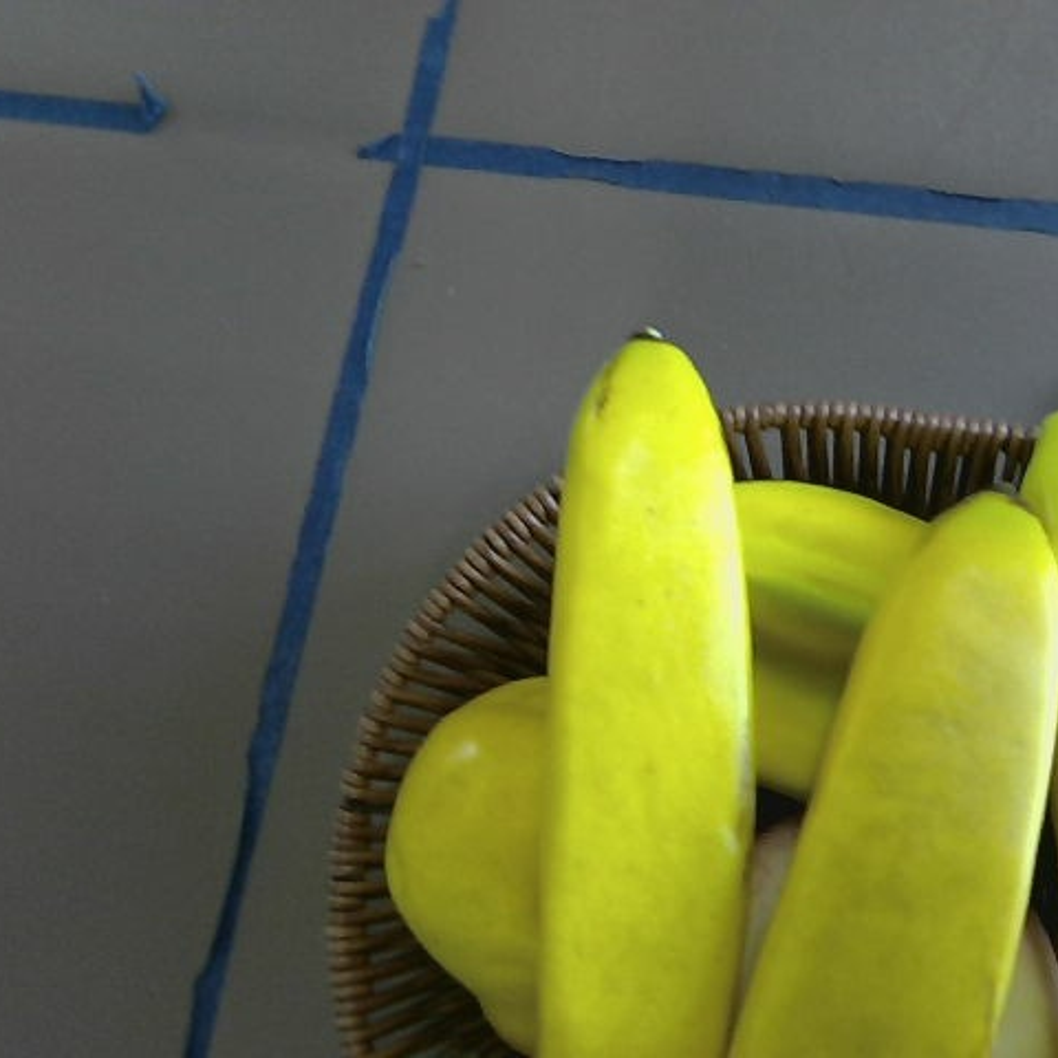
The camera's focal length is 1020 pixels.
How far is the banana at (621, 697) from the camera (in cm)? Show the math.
Actual size ≈ 3.4 cm
Edge pixels: (552, 696), (748, 700)
Apparent size = √((748 − 552)² + (700 − 696)²) = 196 px
Distance from the camera = focal length × actual size ÷ apparent size = 1020 × 3.4 ÷ 196 = 17.7 cm
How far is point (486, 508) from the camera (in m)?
0.301
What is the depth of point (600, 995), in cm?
16.9
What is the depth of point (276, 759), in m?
0.299
